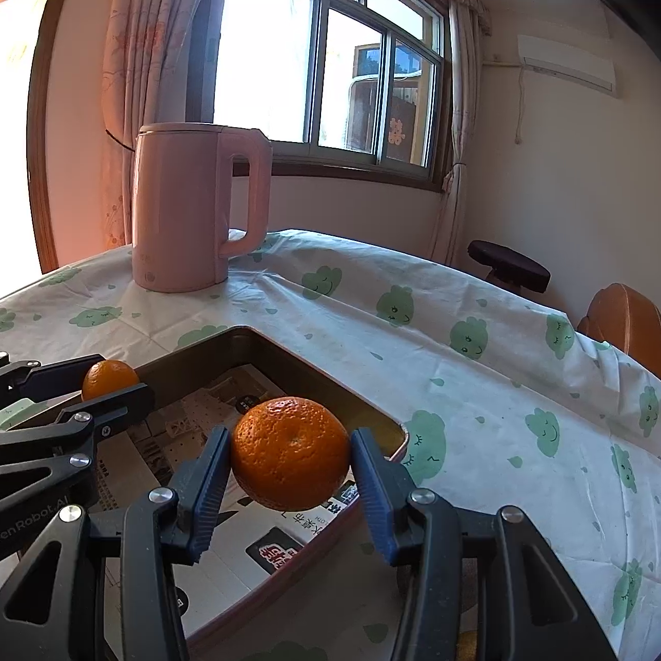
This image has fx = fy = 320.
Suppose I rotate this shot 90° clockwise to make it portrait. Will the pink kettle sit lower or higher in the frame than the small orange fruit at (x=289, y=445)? Higher.
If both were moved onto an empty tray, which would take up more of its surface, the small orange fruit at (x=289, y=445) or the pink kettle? The pink kettle.
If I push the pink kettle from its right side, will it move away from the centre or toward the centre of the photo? Away from the centre.
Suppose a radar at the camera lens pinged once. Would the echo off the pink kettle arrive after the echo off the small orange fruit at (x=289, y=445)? Yes.
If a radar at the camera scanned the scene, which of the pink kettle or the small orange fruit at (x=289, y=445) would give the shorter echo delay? The small orange fruit.
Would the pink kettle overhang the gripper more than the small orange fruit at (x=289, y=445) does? Yes.
